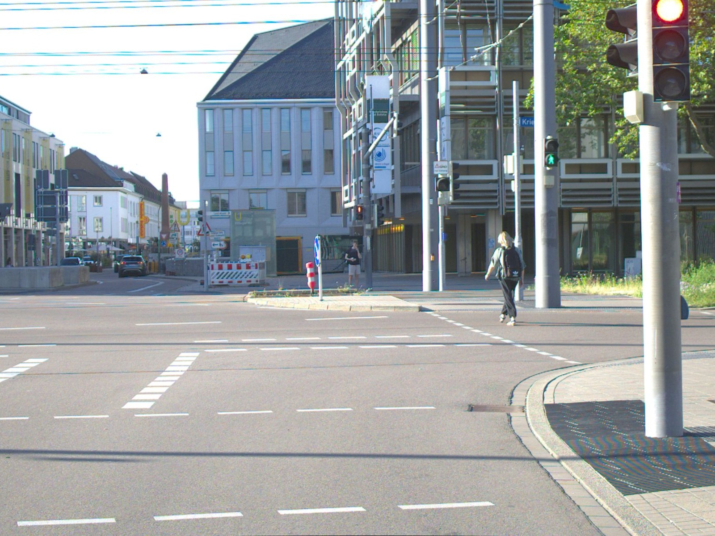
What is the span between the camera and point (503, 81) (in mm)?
65651

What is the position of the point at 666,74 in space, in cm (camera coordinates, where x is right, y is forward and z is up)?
(1363, 6737, 844)

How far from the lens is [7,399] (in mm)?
14480

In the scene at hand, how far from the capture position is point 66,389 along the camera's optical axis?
611 inches

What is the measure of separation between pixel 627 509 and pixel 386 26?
63.6 m

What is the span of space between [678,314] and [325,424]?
50.2 ft

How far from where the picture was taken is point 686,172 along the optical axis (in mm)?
66410

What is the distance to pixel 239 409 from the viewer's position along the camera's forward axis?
13.6 metres

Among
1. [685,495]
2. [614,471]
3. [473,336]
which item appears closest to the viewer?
[685,495]

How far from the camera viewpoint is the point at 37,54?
111 feet

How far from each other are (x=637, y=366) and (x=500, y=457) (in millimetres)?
7561

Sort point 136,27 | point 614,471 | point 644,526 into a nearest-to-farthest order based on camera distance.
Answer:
point 644,526 < point 614,471 < point 136,27

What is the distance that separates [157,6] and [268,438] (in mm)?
23701

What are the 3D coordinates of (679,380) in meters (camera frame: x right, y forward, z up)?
(3.32, 15.77, -1.15)

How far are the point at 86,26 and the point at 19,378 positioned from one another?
21.0 meters

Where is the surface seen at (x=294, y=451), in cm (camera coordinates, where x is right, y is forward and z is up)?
(-45, 1088, -130)

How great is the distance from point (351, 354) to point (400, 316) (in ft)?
24.9

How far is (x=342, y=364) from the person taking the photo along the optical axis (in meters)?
18.4

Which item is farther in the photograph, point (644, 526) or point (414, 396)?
point (414, 396)

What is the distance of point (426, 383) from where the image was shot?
52.2ft

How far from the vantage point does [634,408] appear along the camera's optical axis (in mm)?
13483

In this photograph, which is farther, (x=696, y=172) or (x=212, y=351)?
(x=696, y=172)

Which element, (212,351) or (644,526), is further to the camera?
(212,351)
